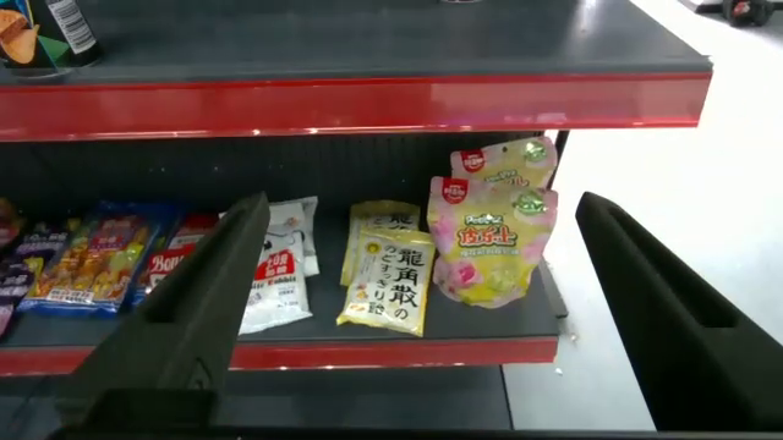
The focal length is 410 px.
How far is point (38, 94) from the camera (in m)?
0.288
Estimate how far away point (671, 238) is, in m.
1.456
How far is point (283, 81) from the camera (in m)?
0.286
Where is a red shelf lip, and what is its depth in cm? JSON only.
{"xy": [267, 108], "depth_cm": 29.0}
